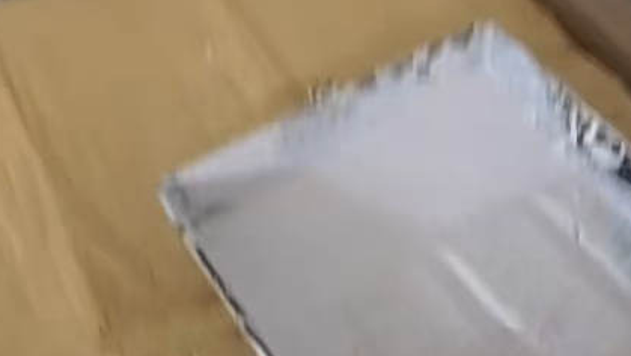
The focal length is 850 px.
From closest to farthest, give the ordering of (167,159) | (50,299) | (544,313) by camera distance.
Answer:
(544,313) → (50,299) → (167,159)

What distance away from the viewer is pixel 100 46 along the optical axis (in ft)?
2.573

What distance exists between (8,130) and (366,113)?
30.1cm

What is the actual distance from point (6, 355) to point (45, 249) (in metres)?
0.089

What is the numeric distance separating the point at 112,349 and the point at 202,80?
0.262 metres

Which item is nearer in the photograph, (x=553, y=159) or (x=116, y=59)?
(x=553, y=159)

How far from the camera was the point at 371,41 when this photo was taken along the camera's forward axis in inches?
29.39

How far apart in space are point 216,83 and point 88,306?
0.230 metres

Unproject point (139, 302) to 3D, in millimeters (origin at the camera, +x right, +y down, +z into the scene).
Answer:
(-127, 90, 617)

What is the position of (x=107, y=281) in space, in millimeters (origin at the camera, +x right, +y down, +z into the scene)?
(-154, 77, 635)

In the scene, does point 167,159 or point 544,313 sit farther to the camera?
point 167,159

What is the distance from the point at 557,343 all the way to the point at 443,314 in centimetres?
7.7

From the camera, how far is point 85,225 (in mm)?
670

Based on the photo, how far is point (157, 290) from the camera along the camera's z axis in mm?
627

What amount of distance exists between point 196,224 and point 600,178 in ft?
0.970

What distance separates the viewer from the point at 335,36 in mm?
755

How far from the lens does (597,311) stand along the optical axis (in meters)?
0.552

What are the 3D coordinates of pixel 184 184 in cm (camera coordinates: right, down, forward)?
(-9.5, 0.6, 62.8)

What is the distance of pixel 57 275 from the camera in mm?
641

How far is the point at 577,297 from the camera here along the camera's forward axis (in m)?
0.562

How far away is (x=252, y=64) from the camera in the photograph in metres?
0.756

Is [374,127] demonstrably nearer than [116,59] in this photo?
Yes

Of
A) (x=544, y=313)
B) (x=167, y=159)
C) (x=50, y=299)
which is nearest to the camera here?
(x=544, y=313)
